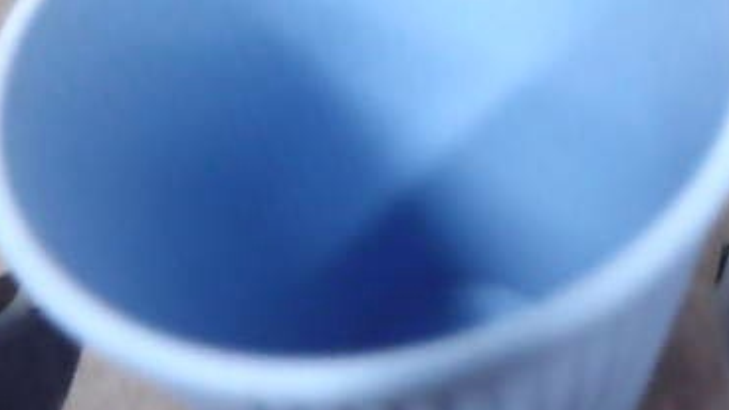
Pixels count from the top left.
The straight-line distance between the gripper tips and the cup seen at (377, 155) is 2.9 centimetres.
